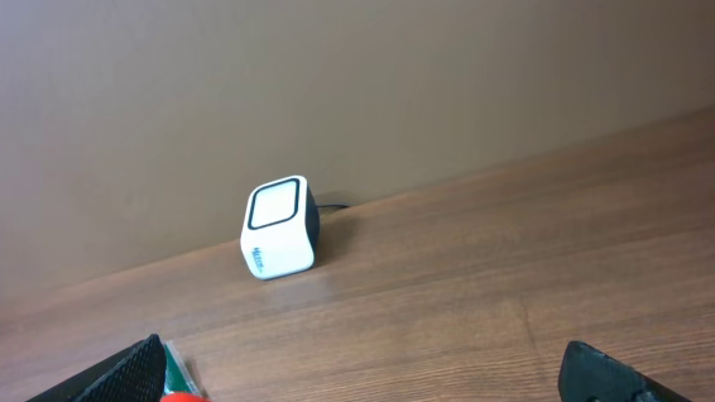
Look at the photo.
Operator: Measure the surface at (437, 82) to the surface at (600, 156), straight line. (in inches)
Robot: 9.2 in.
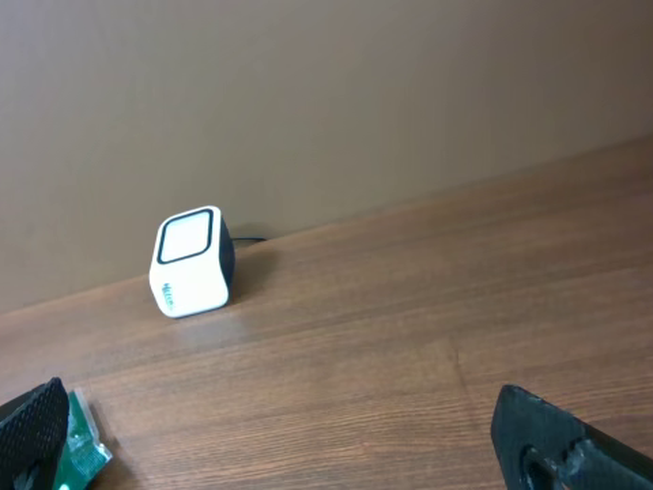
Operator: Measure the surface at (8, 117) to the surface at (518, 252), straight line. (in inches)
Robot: 25.3 in.
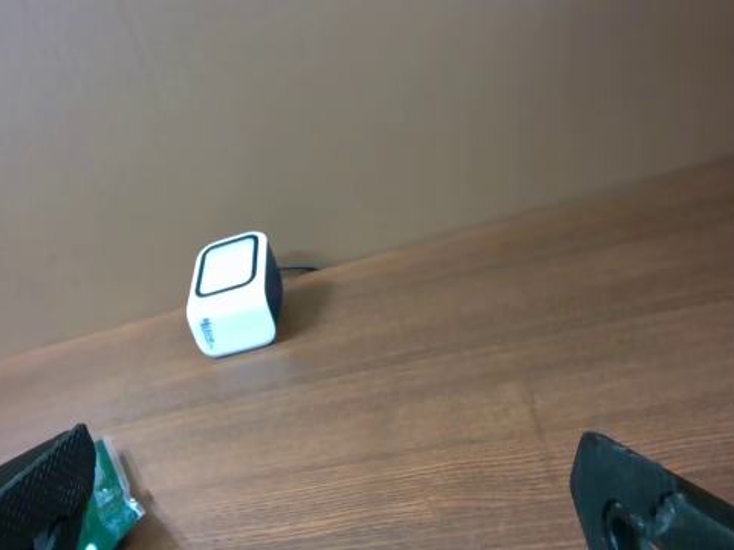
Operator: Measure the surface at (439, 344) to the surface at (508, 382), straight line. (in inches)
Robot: 3.0 in.
